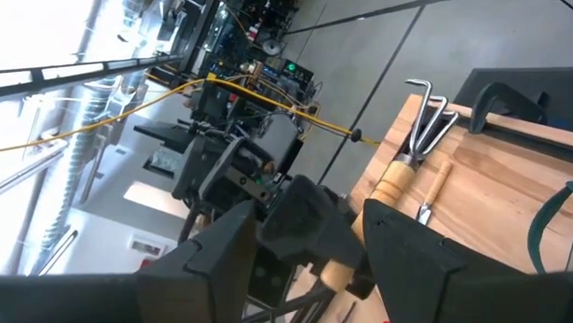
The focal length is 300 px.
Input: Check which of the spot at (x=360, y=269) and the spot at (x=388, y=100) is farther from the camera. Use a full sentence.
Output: Ranking the spot at (x=360, y=269) and the spot at (x=388, y=100) by depth, the farther comes out as the spot at (x=388, y=100).
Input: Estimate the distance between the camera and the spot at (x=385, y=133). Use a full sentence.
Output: Looking through the camera, the spot at (x=385, y=133) is about 2.35 meters away.
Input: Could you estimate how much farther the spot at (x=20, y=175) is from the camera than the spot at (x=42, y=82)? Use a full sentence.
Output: Subtracting the depth of the spot at (x=42, y=82) from that of the spot at (x=20, y=175) gives 1.40 meters.
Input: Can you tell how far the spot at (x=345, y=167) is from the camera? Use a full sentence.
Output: In this image, the depth of the spot at (x=345, y=167) is roughly 2.68 meters.
